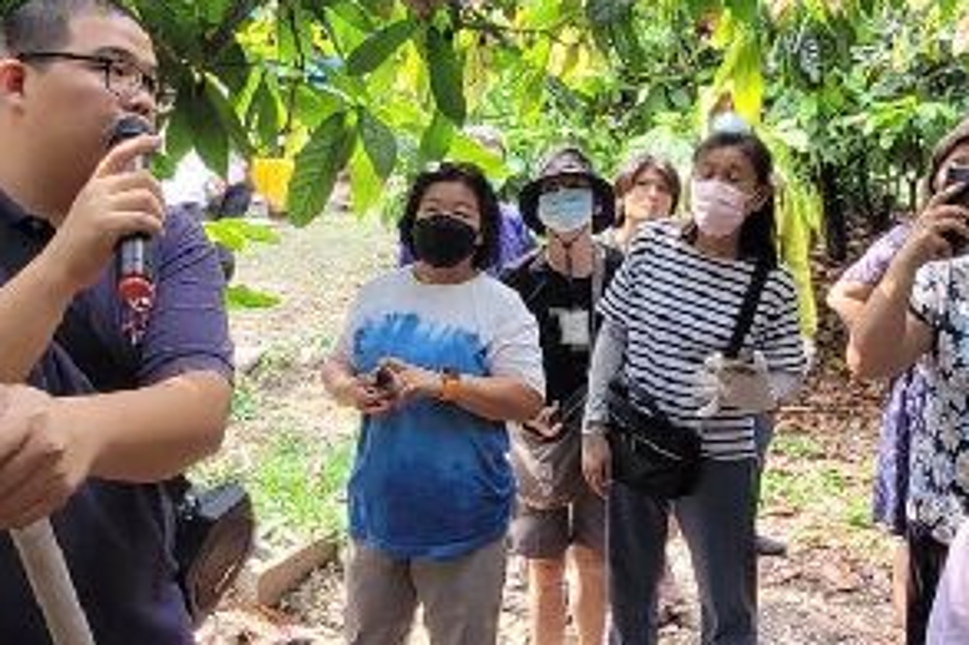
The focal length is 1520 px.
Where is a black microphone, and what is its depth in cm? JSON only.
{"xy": [137, 243], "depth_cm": 165.8}
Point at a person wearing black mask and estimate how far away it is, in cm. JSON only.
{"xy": [428, 491], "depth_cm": 289.7}
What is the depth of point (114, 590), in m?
1.656
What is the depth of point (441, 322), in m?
3.016
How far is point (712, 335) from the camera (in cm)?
304.4
